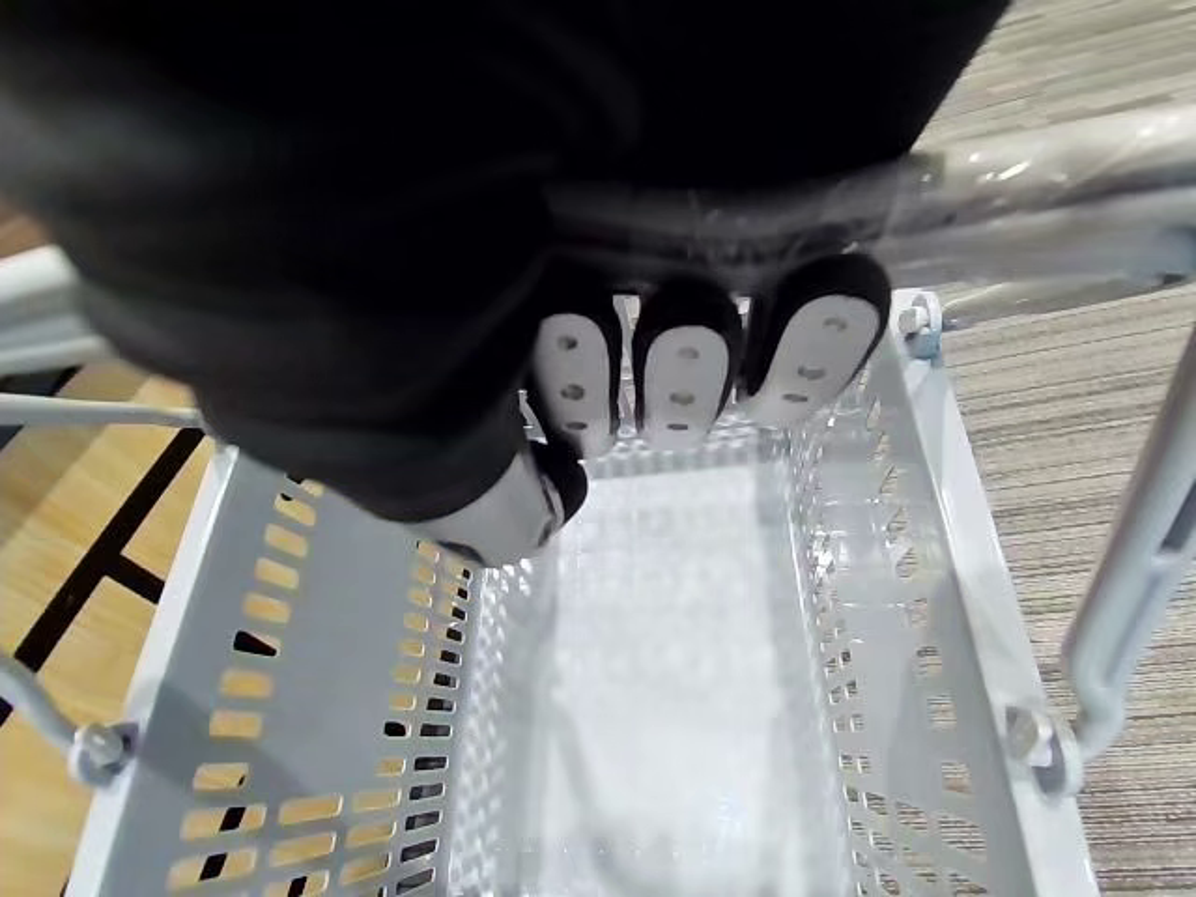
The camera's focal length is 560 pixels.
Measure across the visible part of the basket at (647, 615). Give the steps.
Real size: about 23.2 cm
Endpoints: (157, 615), (1019, 615)
Size in pixels = 1019 - 157 = 862 px
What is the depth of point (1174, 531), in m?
0.07
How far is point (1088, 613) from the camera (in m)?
0.09
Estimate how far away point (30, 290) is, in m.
0.07
